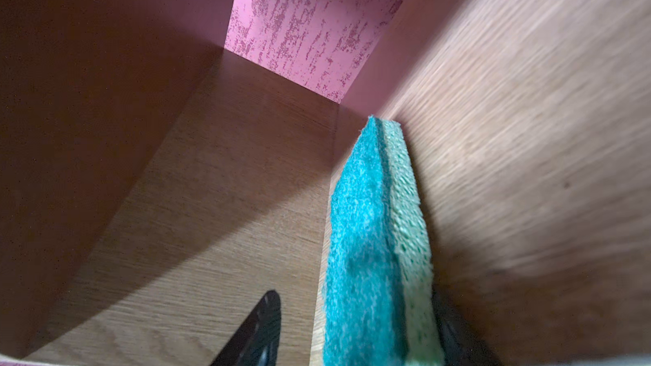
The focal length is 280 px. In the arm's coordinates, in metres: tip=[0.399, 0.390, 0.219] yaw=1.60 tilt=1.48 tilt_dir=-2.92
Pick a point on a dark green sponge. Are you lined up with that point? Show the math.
Dark green sponge: at (366, 248)
Going straight down, the gripper lands at: (376, 311)
Error right in the image ≈ -0.004 m
Error up in the image ≈ 0.025 m
Image right, in the arm's axes = (cos(yaw), sin(yaw)) = (cos(1.60), sin(1.60)) = (-0.029, 1.000)
Image up, in the arm's axes = (-sin(yaw), cos(yaw)) = (-1.000, -0.029)
Move = error right * image right + error up * image up = -0.004 * (-0.029, 1.000) + 0.025 * (-1.000, -0.029) = (-0.025, -0.005) m
Target = tip + move = (0.399, 0.390) + (-0.025, -0.005) = (0.374, 0.385) m
Length of the move = sqrt((-0.025)^2 + (-0.005)^2) = 0.025 m
Lined up (within 0.02 m)? 0.025 >= 0.02, so no
